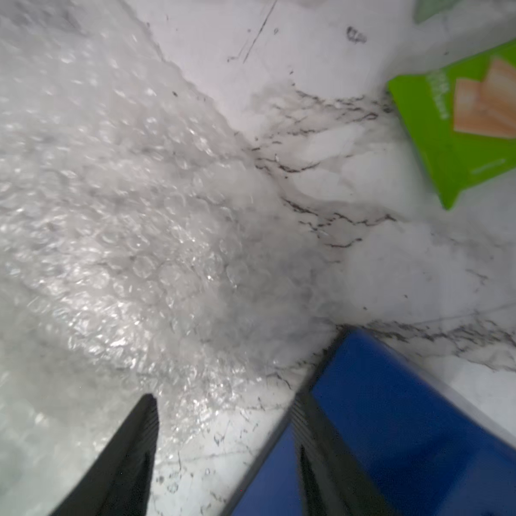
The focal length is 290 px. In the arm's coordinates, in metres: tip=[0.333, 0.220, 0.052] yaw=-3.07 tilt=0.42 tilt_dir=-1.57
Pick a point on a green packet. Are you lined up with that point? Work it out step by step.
Green packet: at (507, 102)
Where the gripper would land: (221, 361)
Offset right in the picture ≈ 0.112 m
Offset up in the picture ≈ 0.105 m
Picture right, in the arm's axes = (cos(yaw), sin(yaw)) = (cos(-3.07), sin(-3.07)) = (-0.997, -0.072)
Picture up, in the arm's axes = (-sin(yaw), cos(yaw)) = (0.072, -0.997)
Move = offset right · picture right + offset up · picture up = 0.112 · (-0.997, -0.072) + 0.105 · (0.072, -0.997) = (-0.104, -0.113) m
Goal = tip + move = (0.333, 0.220) + (-0.104, -0.113) = (0.229, 0.107) m
Distance to move = √((-0.104)² + (-0.113)²) = 0.154 m
Lined up (within 0.02 m)? 0.154 ≥ 0.02, so no
